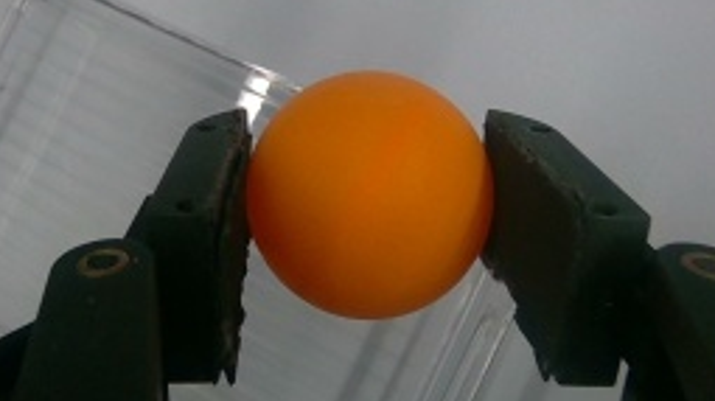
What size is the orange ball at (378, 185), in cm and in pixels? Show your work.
Physical size ≈ 3.5 cm
Edge pixels: (283, 281), (456, 108)
Size in pixels = √((456 - 283)² + (281 - 108)²) = 245 px
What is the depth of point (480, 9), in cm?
25.7
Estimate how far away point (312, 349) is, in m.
0.253
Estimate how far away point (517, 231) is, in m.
0.080
